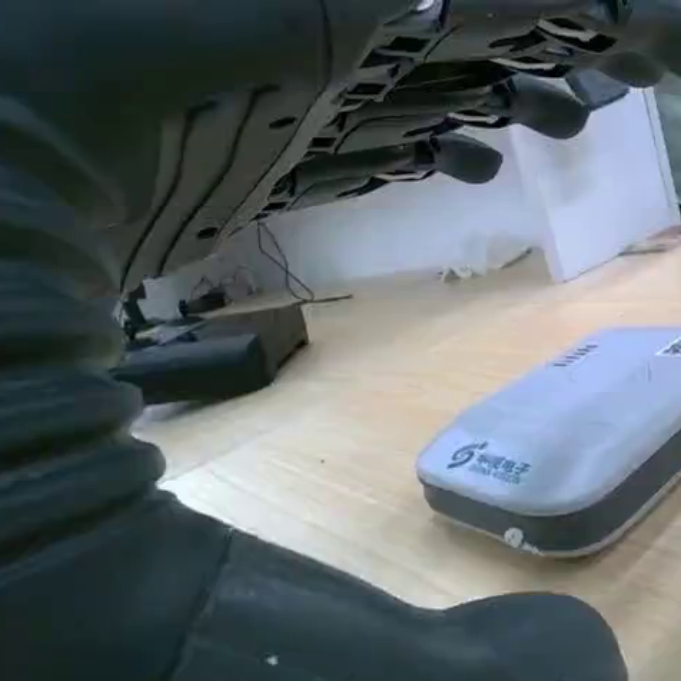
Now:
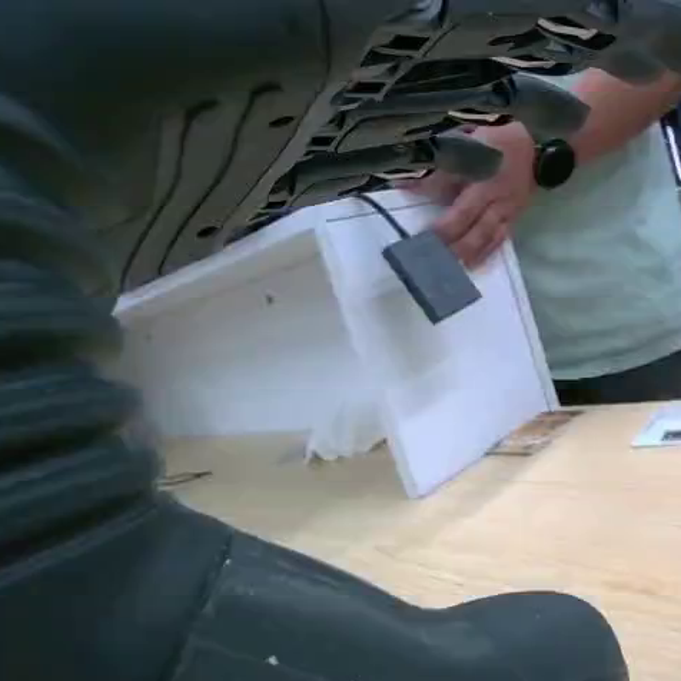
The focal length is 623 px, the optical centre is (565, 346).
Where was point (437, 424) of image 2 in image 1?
[580, 218]
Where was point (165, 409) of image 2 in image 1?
[298, 259]
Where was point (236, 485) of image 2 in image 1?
[384, 298]
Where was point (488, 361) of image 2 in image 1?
[624, 169]
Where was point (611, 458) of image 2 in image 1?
out of view
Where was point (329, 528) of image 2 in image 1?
[486, 306]
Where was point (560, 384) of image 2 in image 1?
out of view
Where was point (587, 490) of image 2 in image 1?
out of view
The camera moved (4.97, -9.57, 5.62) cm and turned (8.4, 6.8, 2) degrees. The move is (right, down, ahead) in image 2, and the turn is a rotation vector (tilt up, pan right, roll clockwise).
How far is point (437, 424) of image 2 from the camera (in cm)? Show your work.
Same point in image 1: (580, 218)
Lens distortion: small
Without the rotation = (580, 218) rotated by (-8.4, -6.8, -2) degrees = (503, 312)
Parallax in y = 312 − 424 = -112 px
Pixels from centre = 312 − 346 = -34 px
Depth = (focal length × move down − pixels from centre × move ahead) / parallax = (623 × (-9.57) − (-34) × 5.62) / (-112) = (-5962.11 − (-191.08)) / (-112) = -5771.03 / (-112) = 51.5 cm
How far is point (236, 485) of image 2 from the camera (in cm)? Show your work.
Same point in image 1: (384, 298)
Lens distortion: small
Without the rotation = (384, 298) rotated by (-8.4, -6.8, -2) degrees = (300, 397)
Parallax in y = 397 − 485 = -88 px
Pixels from centre = 397 − 346 = 51 px
Depth = (focal length × move down − pixels from centre × move ahead) / parallax = (623 × (-9.57) − 51 × 5.62) / (-88) = (-5962.11 − 286.62) / (-88) = -6248.73 / (-88) = 71.0 cm
